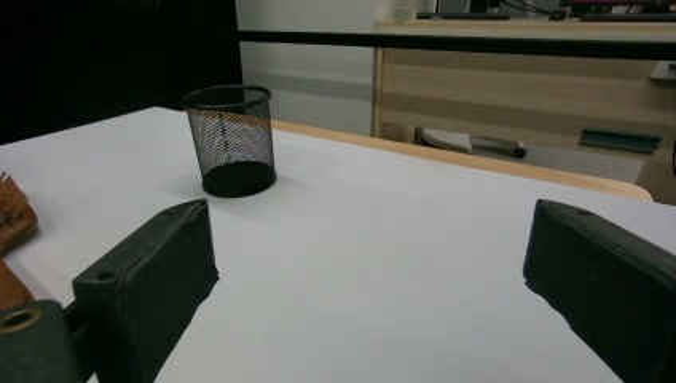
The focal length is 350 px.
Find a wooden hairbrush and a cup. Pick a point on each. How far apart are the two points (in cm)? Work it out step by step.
Wooden hairbrush: pixel (18, 214), depth ≈ 29.5 cm
Cup: pixel (227, 107), depth ≈ 31.7 cm
Difference in the image plane ≈ 19.8 cm
Depth difference = 31.7 - 29.5 = 2.2 cm
Distance = √(difference in the image plane² + depth difference²) = √(19.8² + 2.2²) = 19.9 cm
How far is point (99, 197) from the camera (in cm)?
36.6
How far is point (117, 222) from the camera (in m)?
0.321
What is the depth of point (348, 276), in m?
0.255
